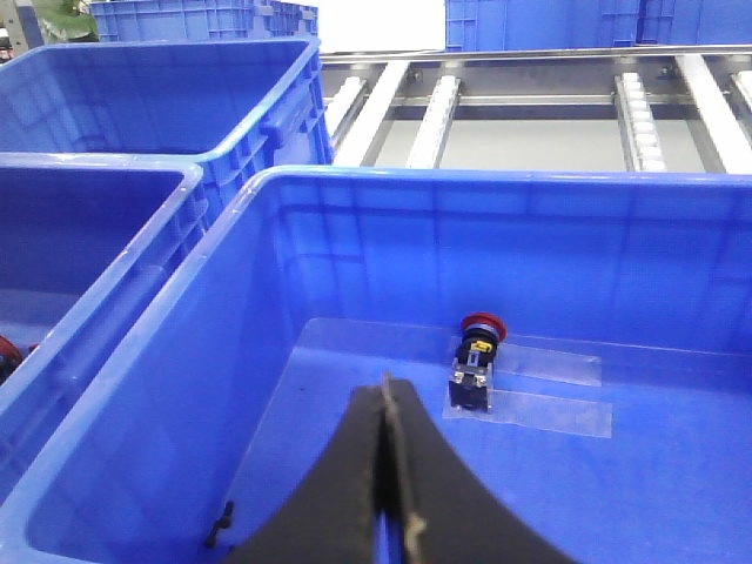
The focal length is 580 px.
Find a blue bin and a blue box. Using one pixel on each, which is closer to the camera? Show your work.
Blue bin: at (337, 276), depth ≈ 51.5 cm
Blue box: at (478, 24), depth ≈ 135.2 cm
Comparison: 51.5 < 135.2
Closer to the camera: blue bin
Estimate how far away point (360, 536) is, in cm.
6.6
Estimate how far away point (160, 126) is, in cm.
85.3
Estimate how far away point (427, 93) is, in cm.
107.9
